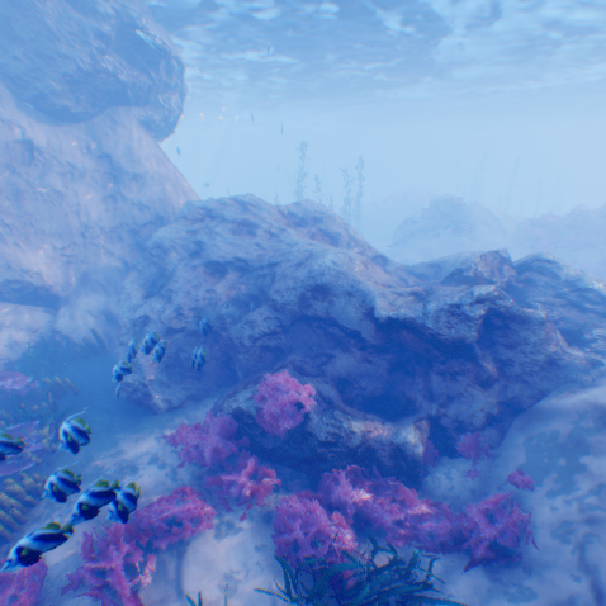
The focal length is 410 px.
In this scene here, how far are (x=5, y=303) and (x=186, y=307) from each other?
594cm

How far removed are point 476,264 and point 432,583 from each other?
24.6 feet

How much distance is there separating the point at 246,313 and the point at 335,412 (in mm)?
4215

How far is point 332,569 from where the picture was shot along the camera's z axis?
19.4 feet

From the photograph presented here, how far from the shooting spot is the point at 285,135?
70.0 meters

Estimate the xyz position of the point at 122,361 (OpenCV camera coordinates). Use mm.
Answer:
(-3334, 1119, 7572)

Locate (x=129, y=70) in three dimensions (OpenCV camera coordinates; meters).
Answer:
(-6.33, -8.48, 15.73)

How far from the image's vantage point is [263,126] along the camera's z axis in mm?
57308

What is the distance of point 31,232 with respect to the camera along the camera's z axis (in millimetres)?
13538

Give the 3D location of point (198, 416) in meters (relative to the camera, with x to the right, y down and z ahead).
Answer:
(-2.51, 2.77, 9.72)

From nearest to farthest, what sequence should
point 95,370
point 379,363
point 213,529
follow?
point 213,529
point 379,363
point 95,370

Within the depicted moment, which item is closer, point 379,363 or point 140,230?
point 379,363

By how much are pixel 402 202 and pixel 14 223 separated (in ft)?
119

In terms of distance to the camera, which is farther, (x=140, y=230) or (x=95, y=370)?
(x=140, y=230)

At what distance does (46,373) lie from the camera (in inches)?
462

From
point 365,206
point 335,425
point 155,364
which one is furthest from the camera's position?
point 365,206

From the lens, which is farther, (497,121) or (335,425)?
(497,121)

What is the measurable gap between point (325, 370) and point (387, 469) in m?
2.68

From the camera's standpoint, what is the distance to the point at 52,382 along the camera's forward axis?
34.1ft

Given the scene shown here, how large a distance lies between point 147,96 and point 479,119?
50.6 m

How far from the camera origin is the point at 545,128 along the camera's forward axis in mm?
67239

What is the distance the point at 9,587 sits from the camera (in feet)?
19.9

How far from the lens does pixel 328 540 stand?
21.9 feet
